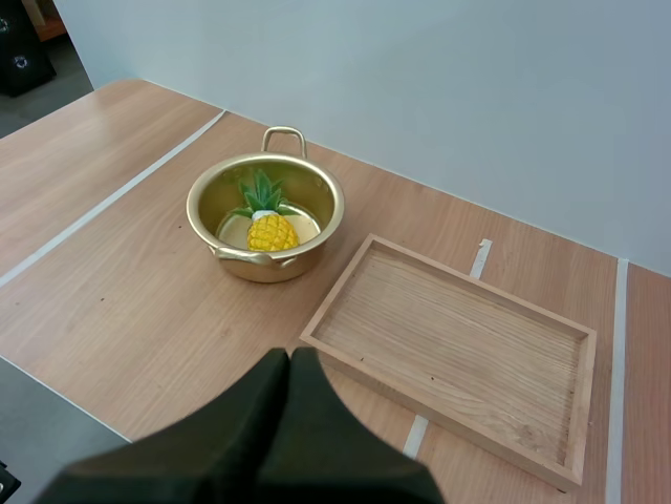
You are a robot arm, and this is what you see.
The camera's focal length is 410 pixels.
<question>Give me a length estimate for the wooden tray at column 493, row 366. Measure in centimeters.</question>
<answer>25.9 cm</answer>
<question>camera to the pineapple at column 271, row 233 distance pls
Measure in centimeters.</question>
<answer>42.5 cm</answer>
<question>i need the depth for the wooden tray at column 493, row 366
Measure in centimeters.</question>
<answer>39.6 cm</answer>
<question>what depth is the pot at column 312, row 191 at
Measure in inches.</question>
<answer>19.1 in</answer>
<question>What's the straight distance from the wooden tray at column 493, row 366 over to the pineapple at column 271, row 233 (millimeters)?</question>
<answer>260 mm</answer>
